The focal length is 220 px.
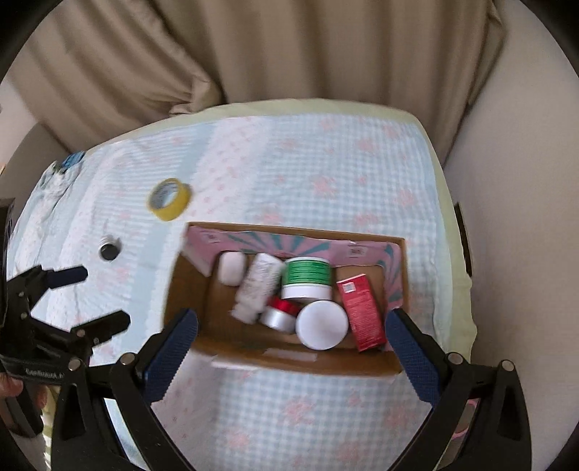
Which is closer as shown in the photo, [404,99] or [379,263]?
[379,263]

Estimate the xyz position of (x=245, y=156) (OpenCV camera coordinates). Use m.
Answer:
(-0.105, -0.211, 0.485)

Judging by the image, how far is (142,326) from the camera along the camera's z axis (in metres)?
0.349

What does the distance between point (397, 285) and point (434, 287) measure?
0.122m

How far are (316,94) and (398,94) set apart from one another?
276 mm

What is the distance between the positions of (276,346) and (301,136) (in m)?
0.453

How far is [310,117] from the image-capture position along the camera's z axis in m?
0.510

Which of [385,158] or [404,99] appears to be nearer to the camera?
[385,158]

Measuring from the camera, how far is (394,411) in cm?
24.2

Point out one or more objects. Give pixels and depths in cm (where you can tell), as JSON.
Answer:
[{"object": "small black-capped bottle", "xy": [110, 249], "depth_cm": 41.3}, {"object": "yellow tape roll", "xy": [169, 198]}, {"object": "white case", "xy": [231, 268], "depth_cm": 35.8}, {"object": "checked blue-and-pink cloth", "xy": [325, 174], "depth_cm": 43.0}, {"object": "red-and-silver jar", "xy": [280, 313], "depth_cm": 29.4}, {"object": "green-banded jar", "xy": [307, 277], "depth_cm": 29.8}]

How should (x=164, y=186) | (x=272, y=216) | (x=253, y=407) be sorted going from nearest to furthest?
(x=253, y=407)
(x=272, y=216)
(x=164, y=186)

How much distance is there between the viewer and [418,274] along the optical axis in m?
0.327

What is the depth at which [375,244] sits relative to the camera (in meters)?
0.277

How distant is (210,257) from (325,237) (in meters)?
0.201

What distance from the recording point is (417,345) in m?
0.073

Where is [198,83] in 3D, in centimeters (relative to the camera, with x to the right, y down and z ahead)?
(-30.7, -54.0, 54.3)

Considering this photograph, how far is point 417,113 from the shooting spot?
548mm

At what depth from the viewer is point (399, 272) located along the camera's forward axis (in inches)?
10.07
